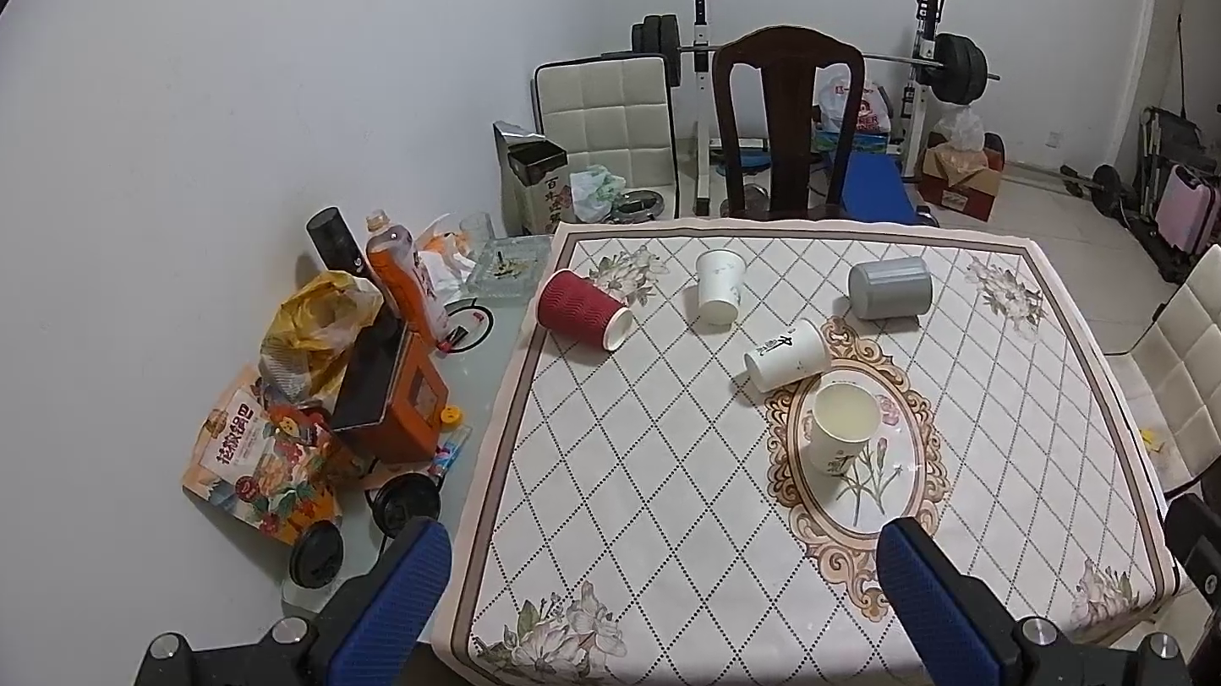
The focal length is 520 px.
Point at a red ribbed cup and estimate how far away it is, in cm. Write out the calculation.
Location: (583, 309)
Edge pixels: (542, 288), (624, 341)
Span in pixels = √((624 - 542)² + (341 - 288)²) = 98 px
Physical span ≈ 12.9 cm
Distance = focal length × physical span / span in pixels = 520 × 12.9 / 98 = 68.4 cm
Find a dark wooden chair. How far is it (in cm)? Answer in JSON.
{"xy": [788, 126], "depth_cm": 127.5}
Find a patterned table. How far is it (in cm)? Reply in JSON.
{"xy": [657, 472], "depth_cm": 57.0}
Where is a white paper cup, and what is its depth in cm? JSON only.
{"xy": [840, 426], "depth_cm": 48.9}
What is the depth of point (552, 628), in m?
0.46
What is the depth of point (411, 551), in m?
0.09
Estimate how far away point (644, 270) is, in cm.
79.7
